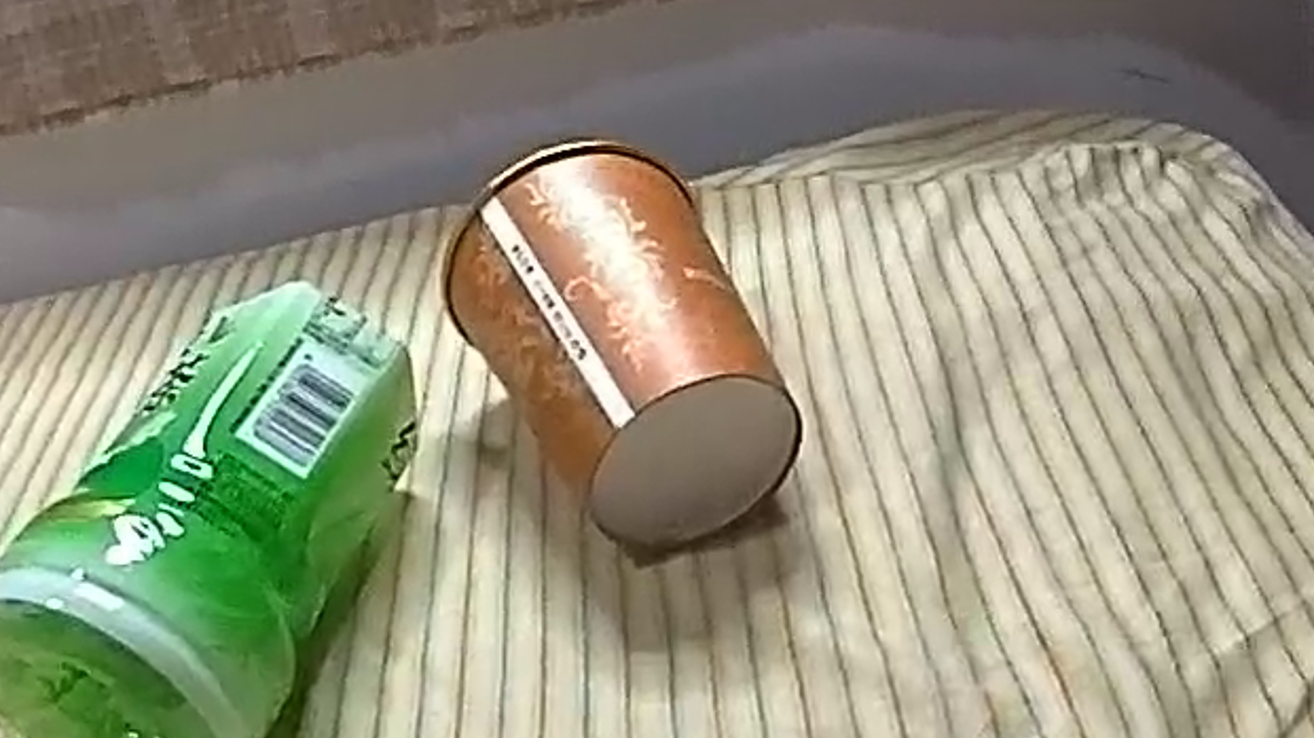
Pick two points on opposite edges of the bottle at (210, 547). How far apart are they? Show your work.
True size ≈ 5.9 cm
Opposite edges: (86, 469), (327, 620)
Size in pixels = √((327 - 86)² + (620 - 469)²) = 284 px
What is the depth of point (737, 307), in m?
0.289
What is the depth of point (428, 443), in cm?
34.6
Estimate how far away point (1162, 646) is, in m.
0.242
